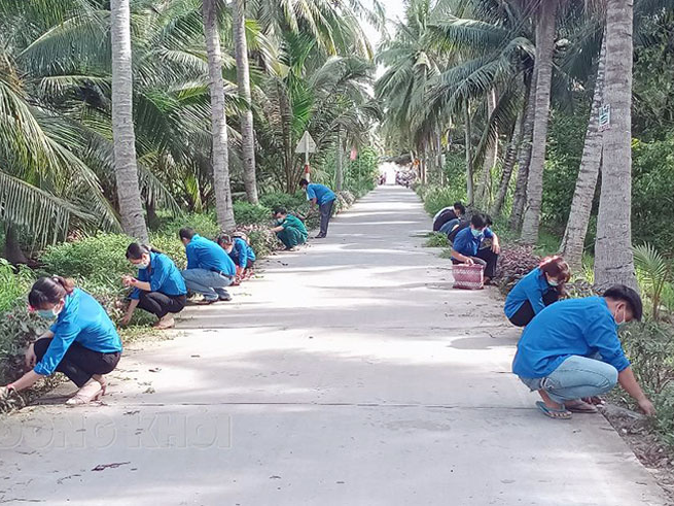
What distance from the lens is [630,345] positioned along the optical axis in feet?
20.7

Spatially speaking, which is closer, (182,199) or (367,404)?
(367,404)

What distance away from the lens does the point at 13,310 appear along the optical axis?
22.1ft

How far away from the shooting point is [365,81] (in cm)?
3906

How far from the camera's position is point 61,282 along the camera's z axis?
6017 mm

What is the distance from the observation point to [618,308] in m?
5.45

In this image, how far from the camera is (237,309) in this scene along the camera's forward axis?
1033 cm

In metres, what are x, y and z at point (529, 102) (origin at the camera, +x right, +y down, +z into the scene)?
(4.86, -3.79, 19.62)

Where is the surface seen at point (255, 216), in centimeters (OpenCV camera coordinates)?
(-191, -84, 1813)

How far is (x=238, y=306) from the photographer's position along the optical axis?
10.6 m

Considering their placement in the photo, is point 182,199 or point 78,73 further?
point 182,199

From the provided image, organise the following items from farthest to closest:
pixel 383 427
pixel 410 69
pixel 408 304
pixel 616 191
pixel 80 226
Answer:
1. pixel 410 69
2. pixel 80 226
3. pixel 408 304
4. pixel 616 191
5. pixel 383 427

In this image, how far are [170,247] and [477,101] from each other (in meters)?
17.3

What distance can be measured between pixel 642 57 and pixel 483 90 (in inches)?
188

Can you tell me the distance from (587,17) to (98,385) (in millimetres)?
13640

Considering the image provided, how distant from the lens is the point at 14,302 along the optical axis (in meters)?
7.39

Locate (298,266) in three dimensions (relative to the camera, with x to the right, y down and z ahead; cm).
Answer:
(-73, 25, 1472)

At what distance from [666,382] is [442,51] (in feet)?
68.1

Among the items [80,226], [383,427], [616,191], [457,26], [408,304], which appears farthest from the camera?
[457,26]

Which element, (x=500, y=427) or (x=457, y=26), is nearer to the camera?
(x=500, y=427)

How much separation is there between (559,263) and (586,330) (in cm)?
172

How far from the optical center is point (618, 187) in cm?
836

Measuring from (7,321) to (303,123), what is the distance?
1789cm
